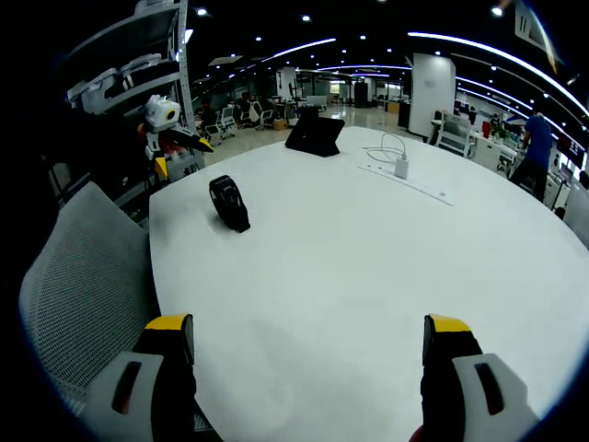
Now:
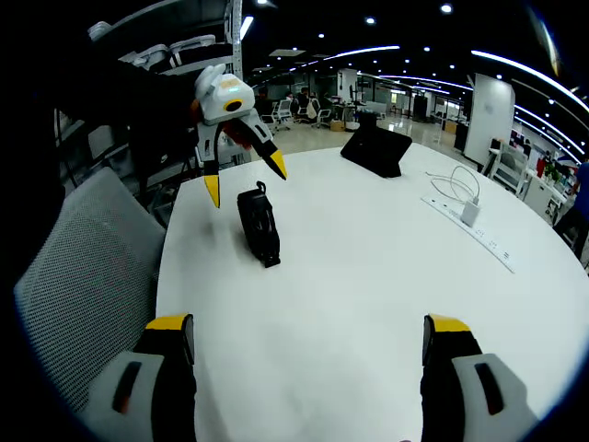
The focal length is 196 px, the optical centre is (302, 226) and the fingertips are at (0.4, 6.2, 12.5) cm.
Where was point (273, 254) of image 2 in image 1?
[244, 221]
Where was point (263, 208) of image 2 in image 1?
[231, 186]
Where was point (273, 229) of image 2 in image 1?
[241, 202]
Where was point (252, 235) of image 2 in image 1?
[225, 209]
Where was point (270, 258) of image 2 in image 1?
[242, 225]
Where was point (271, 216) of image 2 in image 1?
[237, 192]
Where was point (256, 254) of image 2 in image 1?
[230, 225]
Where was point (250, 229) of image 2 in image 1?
[223, 205]
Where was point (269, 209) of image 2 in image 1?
[235, 187]
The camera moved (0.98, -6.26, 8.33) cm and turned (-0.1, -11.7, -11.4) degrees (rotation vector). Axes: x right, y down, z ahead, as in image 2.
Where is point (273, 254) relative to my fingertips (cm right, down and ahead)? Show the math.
Same point in image 1: (244, 221)
Lens distortion: small
Corrected for the turn = (244, 221) rotated by (0.1, 11.7, 11.4) degrees = (287, 214)
Parallax in y = 214 - 254 = -40 px
Pixels from centre = 214 - 226 = -12 px
Depth = (focal length * move down - pixels from centre * move ahead) / parallax = (196 * (-6.26) - (-12) * 8.33) / (-40) = (-1226.96 - (-99.96)) / (-40) = -1127 / (-40) = 28.2 cm
Right of the camera ≈ -4.2 cm
Down from the camera ≈ 4.2 cm
From the fingertips = (right, down, depth) - fingertips = (-4.2, 4.2, 28.2) - (0.4, 6.2, 12.5) = (-4.6, -2.0, 15.7) cm
Between the fingers? no
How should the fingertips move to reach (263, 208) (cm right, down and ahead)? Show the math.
Same point in image 1: (231, 186)
Lens distortion: too large to triangulate
Depth ≈ 26.0 cm
Right of the camera = (x - centre x) * depth / focal length = (263 - 302) * 26.0 / 196 = -5.2 cm
Down from the camera = (y - centre y) * depth / focal length = (208 - 226) * 26.0 / 196 = -2.4 cm
From the fingertips = (right, down, depth) - fingertips = (-5.2, -2.4, 26.0) - (0.4, 6.2, 12.5) = (-5.6, -8.6, 13.5) cm
Between the fingers? no
